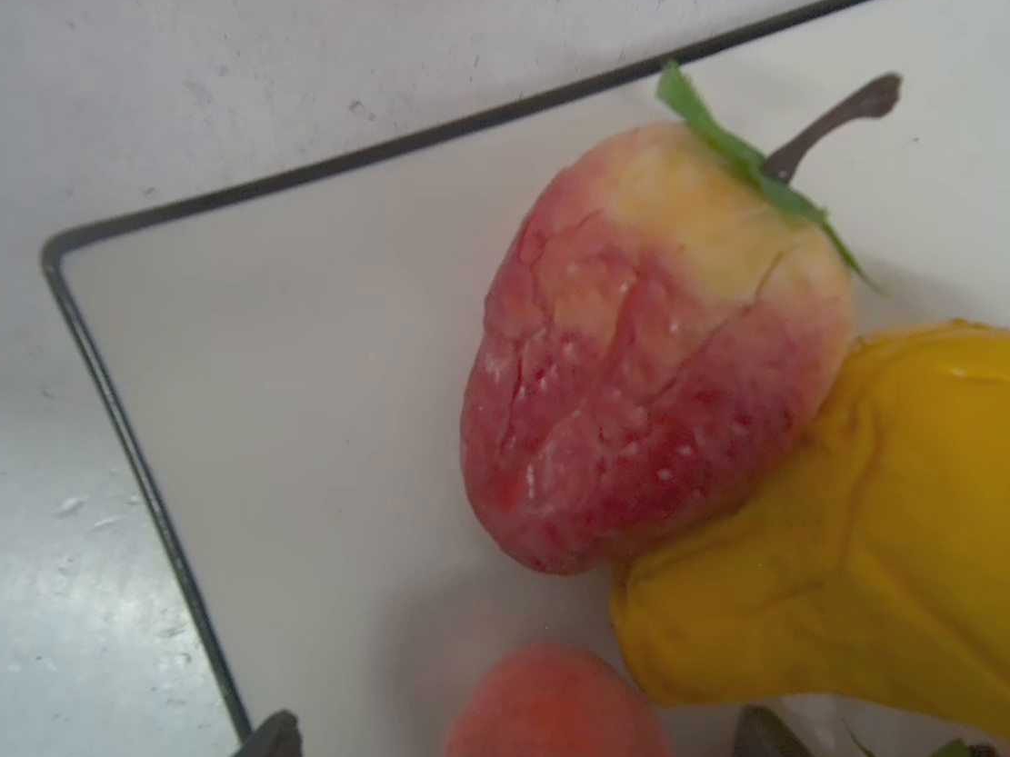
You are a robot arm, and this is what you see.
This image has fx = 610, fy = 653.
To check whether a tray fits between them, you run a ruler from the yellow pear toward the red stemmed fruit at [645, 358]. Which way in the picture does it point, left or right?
Left.

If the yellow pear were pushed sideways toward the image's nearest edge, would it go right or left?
Right.

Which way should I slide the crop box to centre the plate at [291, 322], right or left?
Left.

